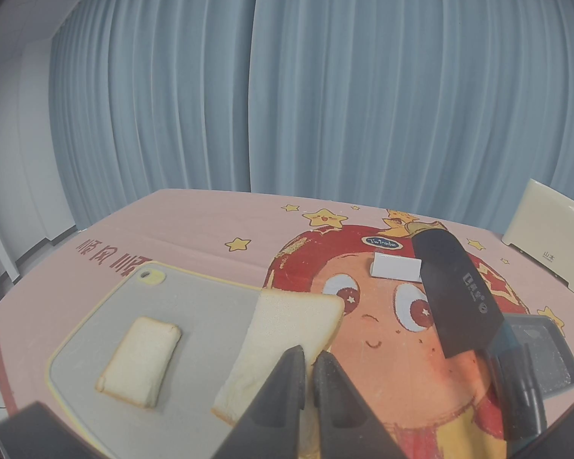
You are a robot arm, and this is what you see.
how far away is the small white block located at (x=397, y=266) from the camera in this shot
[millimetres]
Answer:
I'd say 204 millimetres.
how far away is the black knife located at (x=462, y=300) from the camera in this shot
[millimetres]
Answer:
I'd say 122 millimetres.
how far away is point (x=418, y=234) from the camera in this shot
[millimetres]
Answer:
I'd say 220 millimetres.
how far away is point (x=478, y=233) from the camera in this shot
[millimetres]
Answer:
I'd say 320 millimetres.
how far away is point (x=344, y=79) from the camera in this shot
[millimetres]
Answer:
I'd say 690 millimetres.
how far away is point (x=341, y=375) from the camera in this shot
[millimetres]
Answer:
I'd say 61 millimetres.
